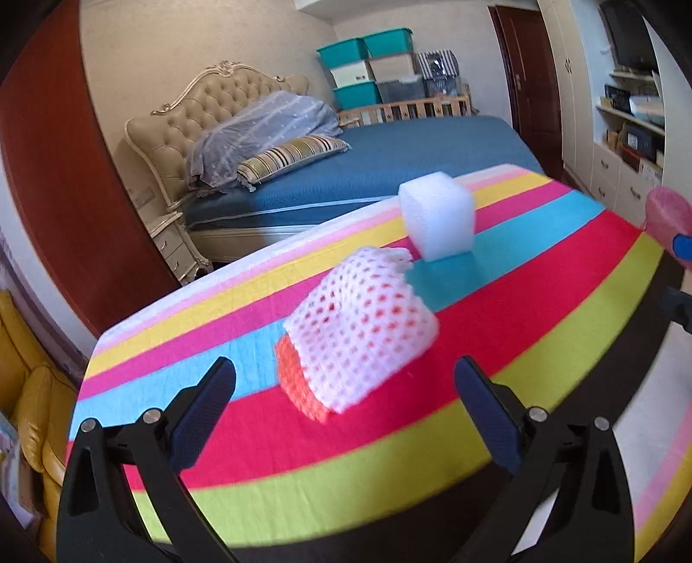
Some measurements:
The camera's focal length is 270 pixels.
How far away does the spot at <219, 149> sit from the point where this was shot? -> around 128 cm
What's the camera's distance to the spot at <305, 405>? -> around 16 cm
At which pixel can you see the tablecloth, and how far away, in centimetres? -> <518, 345>, 15 cm
